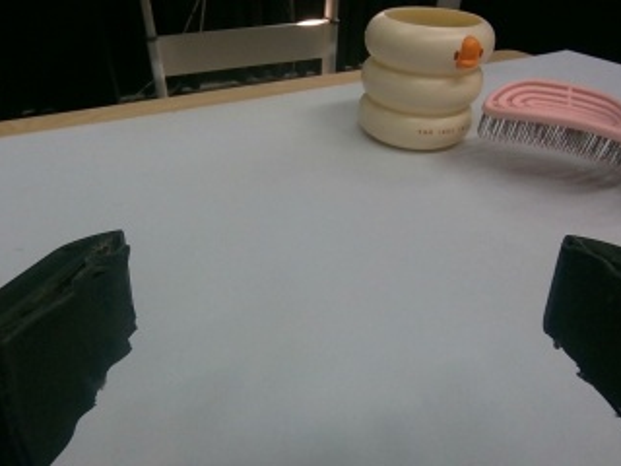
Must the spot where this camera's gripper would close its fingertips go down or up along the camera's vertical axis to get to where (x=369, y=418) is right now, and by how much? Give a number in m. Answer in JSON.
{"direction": "down", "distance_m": 0.070}

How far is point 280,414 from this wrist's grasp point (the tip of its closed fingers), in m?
0.094

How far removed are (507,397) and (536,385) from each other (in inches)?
0.65

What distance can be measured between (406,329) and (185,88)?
2077 mm

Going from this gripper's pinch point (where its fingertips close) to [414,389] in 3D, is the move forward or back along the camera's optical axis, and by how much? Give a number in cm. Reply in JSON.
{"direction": "forward", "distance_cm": 7.4}

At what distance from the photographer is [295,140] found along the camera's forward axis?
14.89 inches

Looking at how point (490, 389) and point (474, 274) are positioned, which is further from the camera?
point (474, 274)

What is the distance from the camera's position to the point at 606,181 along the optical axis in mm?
338

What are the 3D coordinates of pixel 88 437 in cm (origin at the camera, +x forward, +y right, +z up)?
(16.4, -8.8, -8.1)

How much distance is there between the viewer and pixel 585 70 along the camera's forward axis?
57.0 centimetres

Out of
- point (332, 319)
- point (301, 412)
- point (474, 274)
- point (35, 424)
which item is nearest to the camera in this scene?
point (35, 424)

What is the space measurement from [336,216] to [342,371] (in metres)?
0.121

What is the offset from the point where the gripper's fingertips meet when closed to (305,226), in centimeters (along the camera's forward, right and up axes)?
(16.6, -1.0, 1.2)

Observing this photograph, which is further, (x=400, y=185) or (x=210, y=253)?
(x=400, y=185)

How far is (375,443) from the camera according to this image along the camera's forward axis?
16.8 cm

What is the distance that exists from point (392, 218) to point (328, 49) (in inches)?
69.39

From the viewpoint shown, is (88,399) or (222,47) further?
(222,47)

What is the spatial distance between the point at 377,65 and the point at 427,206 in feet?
0.429

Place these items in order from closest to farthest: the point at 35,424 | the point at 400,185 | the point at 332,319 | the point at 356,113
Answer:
the point at 35,424 → the point at 332,319 → the point at 400,185 → the point at 356,113

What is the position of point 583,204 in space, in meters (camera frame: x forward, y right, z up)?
(0.310, 0.198, 0.021)

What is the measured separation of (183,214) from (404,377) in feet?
0.580

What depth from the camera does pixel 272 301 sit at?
22.5 cm

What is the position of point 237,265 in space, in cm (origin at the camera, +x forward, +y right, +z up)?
(24.7, -4.3, -1.9)

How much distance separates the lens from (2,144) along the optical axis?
1.173 feet

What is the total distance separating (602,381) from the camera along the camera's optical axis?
0.079 m

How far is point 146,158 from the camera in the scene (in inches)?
13.63

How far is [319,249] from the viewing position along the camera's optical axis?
26.1 cm
